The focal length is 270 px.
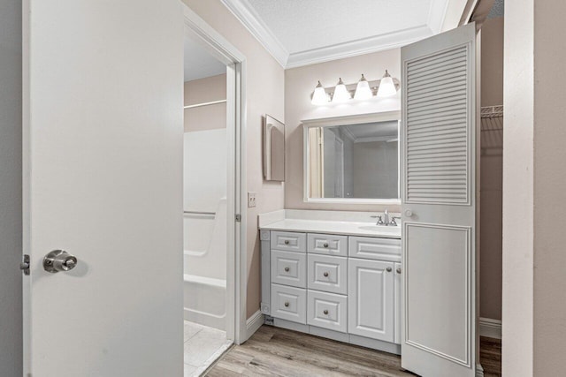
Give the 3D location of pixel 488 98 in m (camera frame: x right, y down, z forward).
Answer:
(1.61, -0.71, 2.10)

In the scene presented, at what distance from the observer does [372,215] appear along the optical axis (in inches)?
95.2

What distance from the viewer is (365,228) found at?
7.48 feet

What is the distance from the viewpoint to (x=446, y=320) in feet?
5.08

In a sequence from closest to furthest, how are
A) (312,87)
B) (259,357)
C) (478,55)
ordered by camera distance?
(478,55)
(259,357)
(312,87)

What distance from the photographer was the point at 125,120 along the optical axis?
1.03 m

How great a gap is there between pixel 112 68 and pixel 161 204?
0.57 metres

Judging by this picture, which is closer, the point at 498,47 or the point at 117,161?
the point at 117,161

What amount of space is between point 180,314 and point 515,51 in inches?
66.5

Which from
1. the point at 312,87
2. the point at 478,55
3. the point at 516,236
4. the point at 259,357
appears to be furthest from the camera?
the point at 312,87

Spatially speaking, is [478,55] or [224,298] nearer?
[478,55]

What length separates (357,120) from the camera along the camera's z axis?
251 cm

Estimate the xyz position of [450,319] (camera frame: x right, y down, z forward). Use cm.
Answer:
(96, 75, 153)

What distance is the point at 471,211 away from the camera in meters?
1.47

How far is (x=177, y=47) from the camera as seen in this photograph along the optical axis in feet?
4.24

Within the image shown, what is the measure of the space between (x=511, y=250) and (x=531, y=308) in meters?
0.19

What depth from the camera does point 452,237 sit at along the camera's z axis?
153cm

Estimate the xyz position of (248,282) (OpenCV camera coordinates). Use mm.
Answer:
(-269, 741, 2113)

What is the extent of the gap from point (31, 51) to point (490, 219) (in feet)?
9.00

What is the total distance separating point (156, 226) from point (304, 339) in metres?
1.52

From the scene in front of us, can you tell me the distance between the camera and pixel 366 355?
1.88 meters

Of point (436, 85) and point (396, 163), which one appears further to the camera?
point (396, 163)

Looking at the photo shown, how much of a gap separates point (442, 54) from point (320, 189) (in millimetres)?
1462
